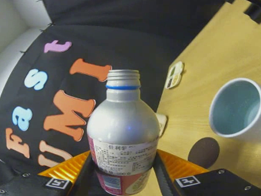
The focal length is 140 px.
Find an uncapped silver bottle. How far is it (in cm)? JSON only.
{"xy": [121, 127], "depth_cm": 9.8}
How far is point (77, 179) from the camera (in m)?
0.086
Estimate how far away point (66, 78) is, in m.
0.937
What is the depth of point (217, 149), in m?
0.181
